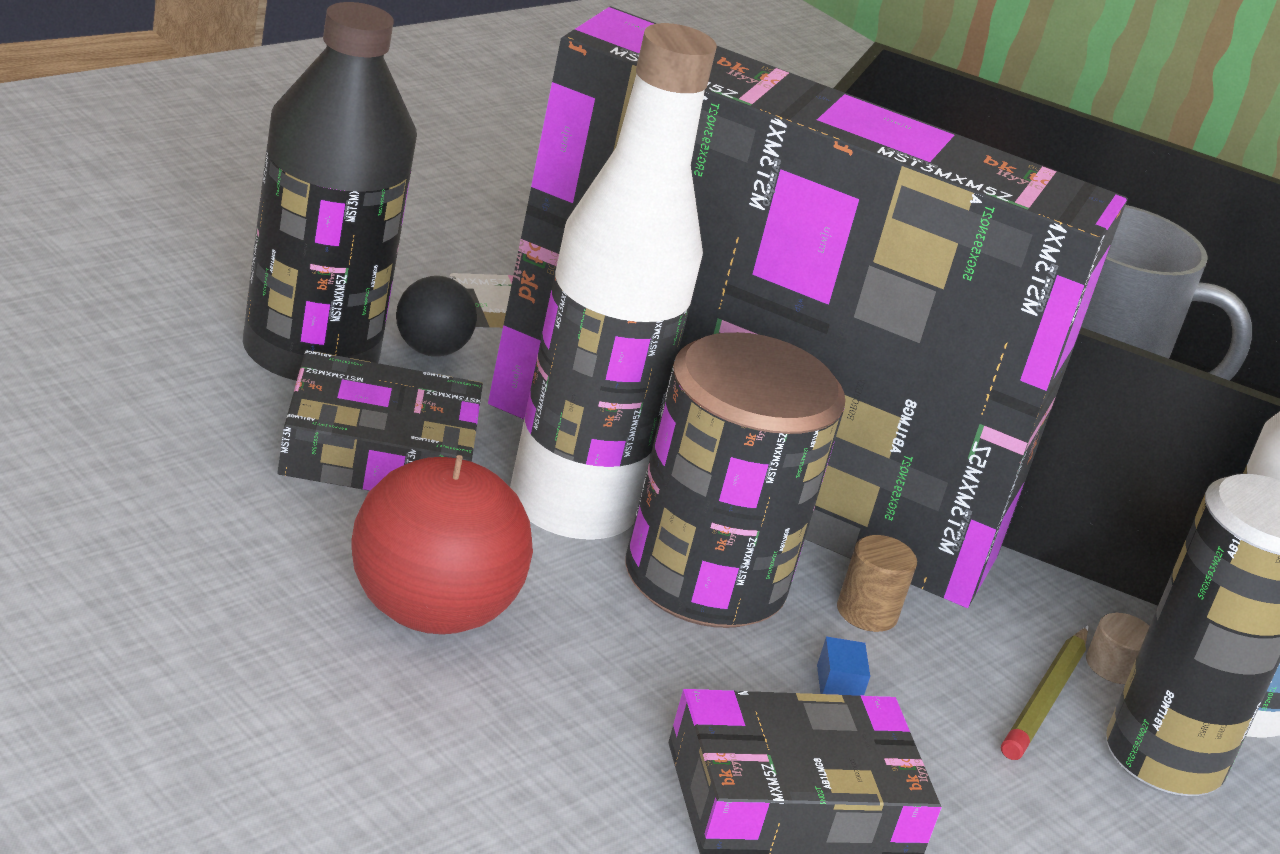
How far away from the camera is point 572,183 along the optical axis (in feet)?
3.247

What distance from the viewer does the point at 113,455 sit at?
3.168 ft

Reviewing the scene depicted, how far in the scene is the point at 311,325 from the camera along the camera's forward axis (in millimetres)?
1029

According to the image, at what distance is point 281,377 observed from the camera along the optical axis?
104.6cm

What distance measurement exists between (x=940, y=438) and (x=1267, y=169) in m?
0.562

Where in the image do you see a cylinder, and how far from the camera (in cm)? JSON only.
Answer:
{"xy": [1116, 646], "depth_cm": 96.8}

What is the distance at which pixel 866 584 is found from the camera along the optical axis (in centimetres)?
95.9

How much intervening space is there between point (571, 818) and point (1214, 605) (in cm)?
26.7

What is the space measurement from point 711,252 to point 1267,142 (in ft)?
1.946

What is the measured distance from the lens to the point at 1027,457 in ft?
3.219

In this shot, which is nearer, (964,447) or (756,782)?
(756,782)

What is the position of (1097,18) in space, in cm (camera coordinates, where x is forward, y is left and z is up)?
(149.6, -31.2, 27.9)

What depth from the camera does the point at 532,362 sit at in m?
1.041

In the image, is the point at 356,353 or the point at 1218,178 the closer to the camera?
the point at 356,353

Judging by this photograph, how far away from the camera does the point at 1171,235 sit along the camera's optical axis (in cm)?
116.6

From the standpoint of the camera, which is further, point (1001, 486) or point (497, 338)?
point (497, 338)

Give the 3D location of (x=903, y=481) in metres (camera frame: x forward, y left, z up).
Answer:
(0.986, -0.118, -0.024)

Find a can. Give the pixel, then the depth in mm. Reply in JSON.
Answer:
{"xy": [733, 478], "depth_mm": 905}

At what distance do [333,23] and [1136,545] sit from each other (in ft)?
1.442
